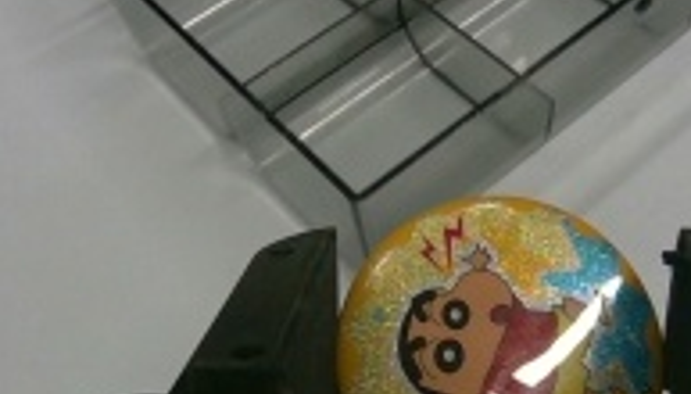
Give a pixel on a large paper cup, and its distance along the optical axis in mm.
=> not visible
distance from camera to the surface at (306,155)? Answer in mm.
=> roughly 173mm
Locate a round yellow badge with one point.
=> (499,359)
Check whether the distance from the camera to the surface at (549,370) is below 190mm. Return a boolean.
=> true
